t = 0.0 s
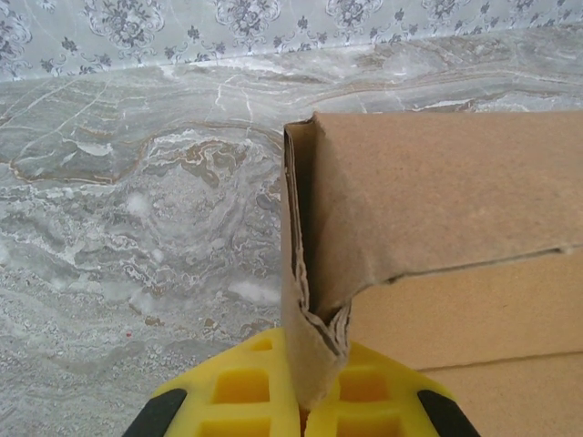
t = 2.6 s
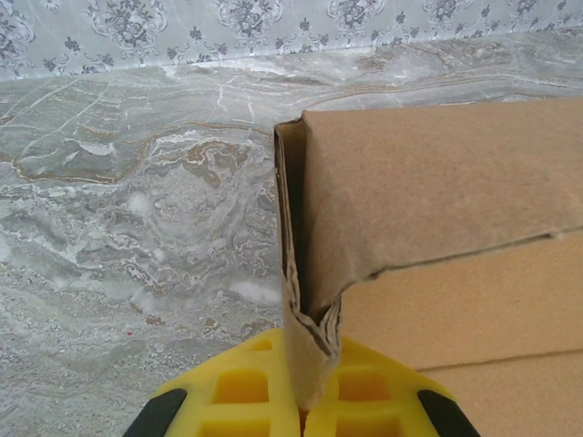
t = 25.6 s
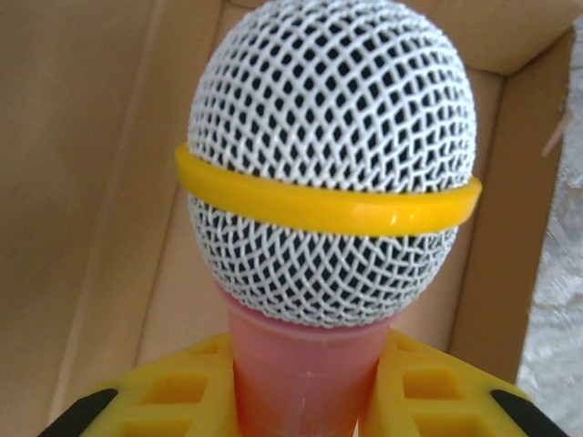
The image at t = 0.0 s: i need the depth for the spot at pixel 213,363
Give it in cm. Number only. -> 7.2
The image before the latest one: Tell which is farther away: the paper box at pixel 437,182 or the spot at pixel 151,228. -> spot at pixel 151,228
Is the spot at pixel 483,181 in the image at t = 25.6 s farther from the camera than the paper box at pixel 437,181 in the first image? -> yes
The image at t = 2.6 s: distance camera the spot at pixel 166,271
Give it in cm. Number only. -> 23.5
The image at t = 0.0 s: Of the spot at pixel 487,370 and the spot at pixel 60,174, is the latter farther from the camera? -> yes
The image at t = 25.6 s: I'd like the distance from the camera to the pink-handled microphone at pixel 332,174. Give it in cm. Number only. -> 5.0
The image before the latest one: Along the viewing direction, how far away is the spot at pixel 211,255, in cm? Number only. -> 24.5
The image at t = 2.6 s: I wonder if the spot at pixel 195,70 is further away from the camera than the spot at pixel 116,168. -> yes
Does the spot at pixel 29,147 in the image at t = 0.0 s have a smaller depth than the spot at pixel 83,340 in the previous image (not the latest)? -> no
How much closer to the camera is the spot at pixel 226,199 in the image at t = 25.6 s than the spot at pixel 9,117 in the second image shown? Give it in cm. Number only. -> 24.7
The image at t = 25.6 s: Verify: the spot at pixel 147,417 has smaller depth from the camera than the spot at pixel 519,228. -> yes
